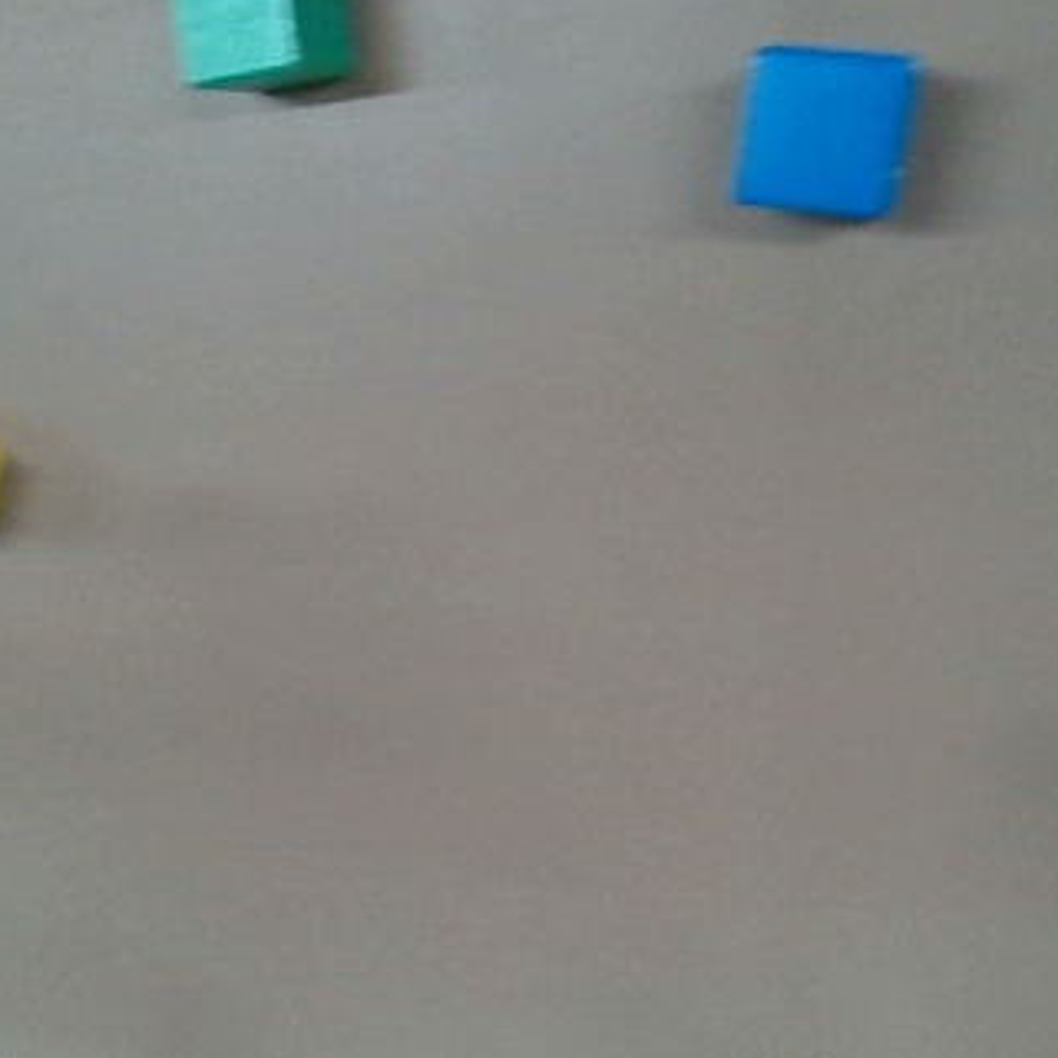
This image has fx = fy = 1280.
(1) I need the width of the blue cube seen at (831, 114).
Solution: 2.1 inches
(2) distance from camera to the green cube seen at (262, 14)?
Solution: 18.5 inches
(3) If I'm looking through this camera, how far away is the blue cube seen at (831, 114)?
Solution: 16.2 inches
